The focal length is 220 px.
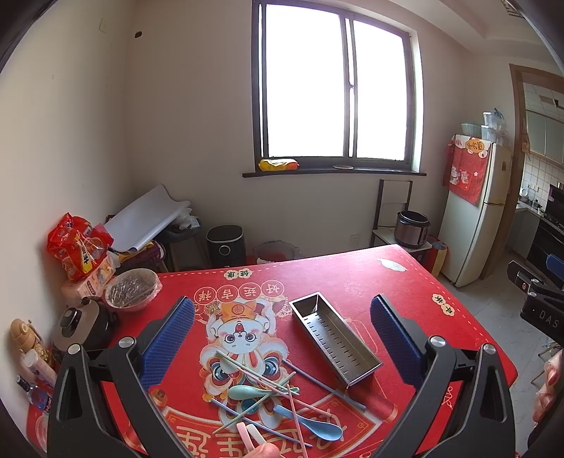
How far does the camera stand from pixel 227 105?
1.125 meters

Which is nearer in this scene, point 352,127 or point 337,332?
point 337,332

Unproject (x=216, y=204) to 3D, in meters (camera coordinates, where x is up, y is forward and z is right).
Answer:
(0.194, 1.368, -0.418)

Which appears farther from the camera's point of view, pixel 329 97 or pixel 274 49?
pixel 329 97

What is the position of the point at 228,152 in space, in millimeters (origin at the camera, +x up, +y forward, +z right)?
(505, 1253, -318)

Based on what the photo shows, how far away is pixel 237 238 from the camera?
1265 millimetres

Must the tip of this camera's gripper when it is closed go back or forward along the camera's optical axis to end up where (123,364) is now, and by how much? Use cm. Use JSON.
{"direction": "back", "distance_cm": 7.7}

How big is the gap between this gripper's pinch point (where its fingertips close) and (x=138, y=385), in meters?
0.097

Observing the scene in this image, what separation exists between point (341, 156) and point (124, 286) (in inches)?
61.48

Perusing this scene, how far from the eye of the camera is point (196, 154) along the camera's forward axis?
1.212m

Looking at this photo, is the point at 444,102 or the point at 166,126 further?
the point at 444,102

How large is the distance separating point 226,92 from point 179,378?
54.71 inches

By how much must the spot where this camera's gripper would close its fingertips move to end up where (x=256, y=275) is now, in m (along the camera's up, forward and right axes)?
(-0.107, 0.602, -0.083)

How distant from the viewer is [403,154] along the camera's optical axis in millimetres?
1640

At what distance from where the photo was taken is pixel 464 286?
1.508 m

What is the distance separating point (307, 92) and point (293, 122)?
0.253 metres

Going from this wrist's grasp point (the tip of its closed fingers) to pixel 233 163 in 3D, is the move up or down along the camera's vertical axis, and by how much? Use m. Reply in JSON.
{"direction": "up", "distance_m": 0.474}

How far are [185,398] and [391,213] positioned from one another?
6.047ft

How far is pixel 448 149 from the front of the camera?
139.8 cm

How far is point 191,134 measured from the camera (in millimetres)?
1155

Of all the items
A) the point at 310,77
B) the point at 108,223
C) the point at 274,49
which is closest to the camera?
the point at 108,223

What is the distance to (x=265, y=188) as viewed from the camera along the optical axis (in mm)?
1389

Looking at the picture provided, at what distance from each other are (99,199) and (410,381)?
1240mm

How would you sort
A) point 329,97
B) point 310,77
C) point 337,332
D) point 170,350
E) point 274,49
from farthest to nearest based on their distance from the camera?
point 329,97
point 310,77
point 274,49
point 337,332
point 170,350

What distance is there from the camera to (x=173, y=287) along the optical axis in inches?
26.12

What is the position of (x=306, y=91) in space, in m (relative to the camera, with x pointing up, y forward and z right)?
(0.991, 1.265, 0.184)

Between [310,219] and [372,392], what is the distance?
128.9cm
